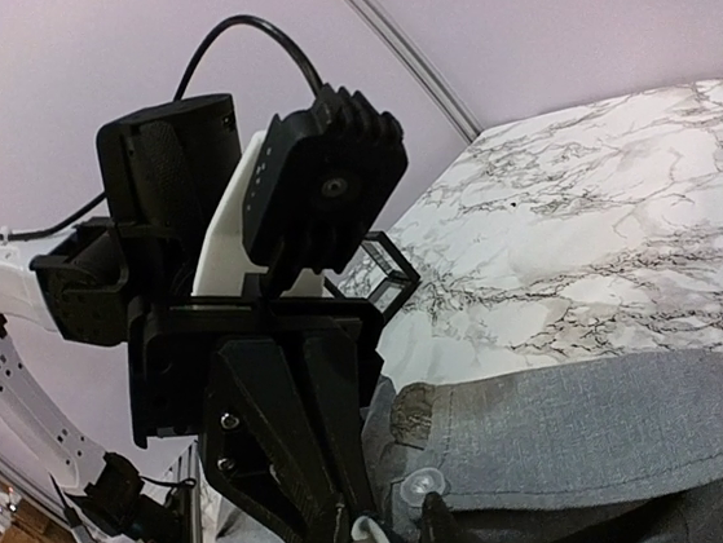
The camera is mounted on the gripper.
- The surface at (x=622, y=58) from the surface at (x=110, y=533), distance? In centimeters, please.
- About 83.6 centimetres.
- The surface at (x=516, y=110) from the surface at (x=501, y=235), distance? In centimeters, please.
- About 33.1 centimetres.
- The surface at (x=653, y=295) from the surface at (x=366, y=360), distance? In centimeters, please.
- About 18.7 centimetres.
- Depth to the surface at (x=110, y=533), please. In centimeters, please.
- About 41.4 centimetres.
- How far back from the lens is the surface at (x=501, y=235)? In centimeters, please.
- About 42.9 centimetres.
